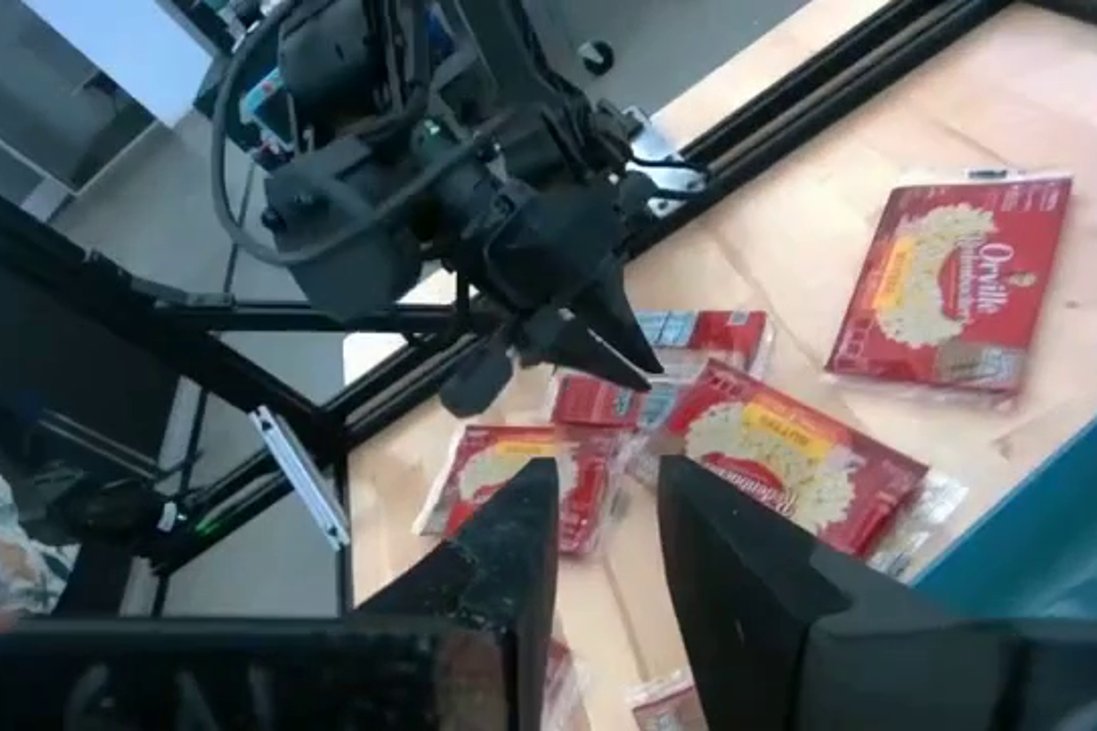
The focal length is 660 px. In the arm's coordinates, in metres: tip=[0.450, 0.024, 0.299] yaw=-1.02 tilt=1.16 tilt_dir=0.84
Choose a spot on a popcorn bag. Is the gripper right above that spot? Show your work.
Popcorn bag: pixel (941, 315)
Where the gripper would land: below the picture
Gap right in the picture: about 0.091 m
Gap up in the picture: about 0.229 m
Picture right, in the arm's axes = (cos(yaw), sin(yaw)) = (cos(-1.02), sin(-1.02)) = (0.523, -0.852)
Picture up, in the arm's axes = (-sin(yaw), cos(yaw)) = (0.852, 0.523)
Move = gap right * picture right + gap up * picture up = 0.091 * (0.523, -0.852) + 0.229 * (0.852, 0.523) = (0.243, 0.042) m
New position = tip + move = (0.450, 0.024) + (0.243, 0.042) = (0.693, 0.066) m
Distance to move = sqrt(0.243^2 + 0.042^2) = 0.247 m
Lined up (within 0.02 m)? 0.247 >= 0.02, so no
